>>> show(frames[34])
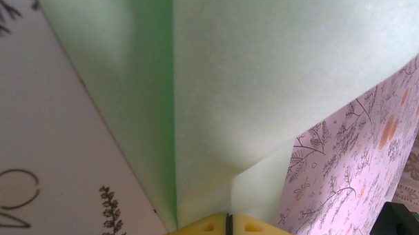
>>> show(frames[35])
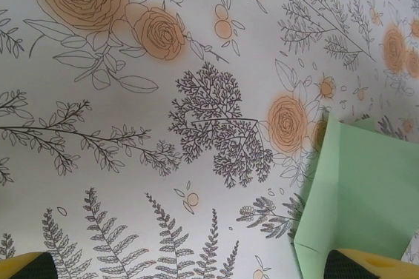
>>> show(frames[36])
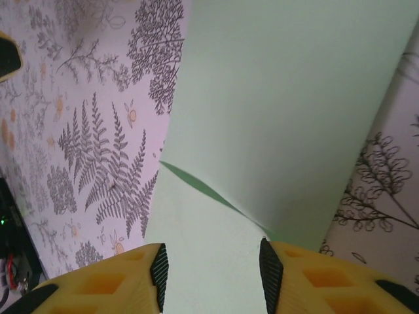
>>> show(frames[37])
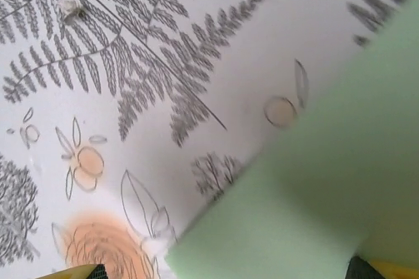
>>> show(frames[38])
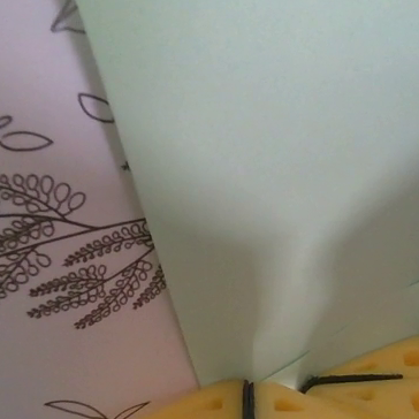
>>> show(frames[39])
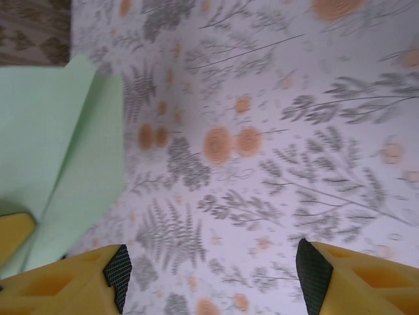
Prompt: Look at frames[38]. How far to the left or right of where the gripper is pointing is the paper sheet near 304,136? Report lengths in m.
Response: 0.010 metres to the right.

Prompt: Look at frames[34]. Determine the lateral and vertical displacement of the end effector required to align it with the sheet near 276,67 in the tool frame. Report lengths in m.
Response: Correction is 0.013 metres to the right and 0.055 metres up.

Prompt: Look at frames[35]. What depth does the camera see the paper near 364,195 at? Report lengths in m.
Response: Looks like 0.226 metres.

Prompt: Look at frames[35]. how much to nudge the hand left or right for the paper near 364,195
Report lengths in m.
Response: It's 0.139 metres to the right.

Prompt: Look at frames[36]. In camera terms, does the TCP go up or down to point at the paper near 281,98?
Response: Move up in the image.

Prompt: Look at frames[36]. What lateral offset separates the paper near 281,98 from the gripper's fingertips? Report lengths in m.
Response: It's 0.027 metres to the right.

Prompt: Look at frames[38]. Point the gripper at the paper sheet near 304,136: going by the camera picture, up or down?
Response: It's up.

